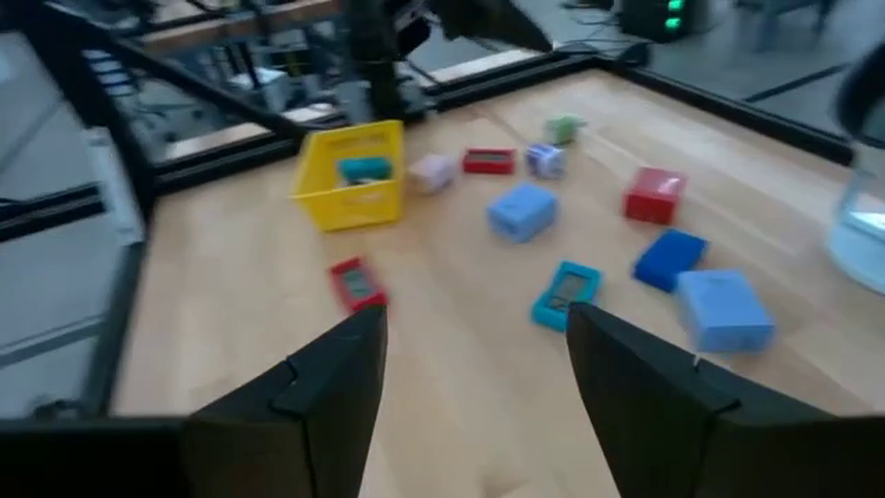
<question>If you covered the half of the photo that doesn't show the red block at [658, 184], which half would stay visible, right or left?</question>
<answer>Right.</answer>
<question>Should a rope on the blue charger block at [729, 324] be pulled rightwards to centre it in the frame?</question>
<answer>No.</answer>
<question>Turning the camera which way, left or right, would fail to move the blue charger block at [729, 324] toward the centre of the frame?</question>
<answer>Left.</answer>
